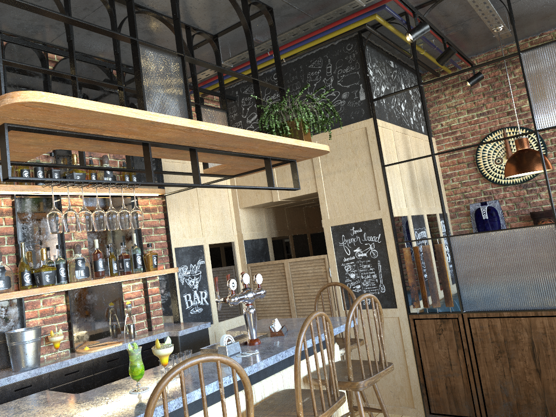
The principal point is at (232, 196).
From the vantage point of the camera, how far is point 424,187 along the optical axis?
4.95 meters

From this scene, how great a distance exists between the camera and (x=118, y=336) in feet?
12.4

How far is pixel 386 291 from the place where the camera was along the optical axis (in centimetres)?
409

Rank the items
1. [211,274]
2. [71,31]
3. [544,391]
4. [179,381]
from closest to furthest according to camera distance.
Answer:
[179,381] < [71,31] < [544,391] < [211,274]

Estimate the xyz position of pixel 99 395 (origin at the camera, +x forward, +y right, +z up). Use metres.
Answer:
(2.13, -0.59, -0.89)

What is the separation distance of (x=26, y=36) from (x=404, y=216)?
3.48 meters

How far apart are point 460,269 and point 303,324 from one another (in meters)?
2.14

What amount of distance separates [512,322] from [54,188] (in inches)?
137

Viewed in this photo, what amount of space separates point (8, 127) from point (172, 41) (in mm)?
2360

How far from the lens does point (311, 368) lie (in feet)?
9.49

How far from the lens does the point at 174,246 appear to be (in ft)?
14.4

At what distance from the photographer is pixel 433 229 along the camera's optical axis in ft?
16.1

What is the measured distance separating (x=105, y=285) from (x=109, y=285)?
41 millimetres

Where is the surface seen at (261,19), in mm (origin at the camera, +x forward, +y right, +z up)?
(3804, 226, 1406)

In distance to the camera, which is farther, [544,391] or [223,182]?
[223,182]

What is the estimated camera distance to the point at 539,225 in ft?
11.1

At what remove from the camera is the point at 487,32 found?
4714mm

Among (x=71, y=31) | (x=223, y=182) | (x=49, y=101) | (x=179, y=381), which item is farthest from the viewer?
(x=223, y=182)

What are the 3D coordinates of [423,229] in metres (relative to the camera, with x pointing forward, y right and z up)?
(4.69, 1.87, -0.33)

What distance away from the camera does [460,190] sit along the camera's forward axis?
17.6 ft

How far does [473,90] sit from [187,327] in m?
4.01

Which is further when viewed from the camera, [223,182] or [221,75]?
[223,182]
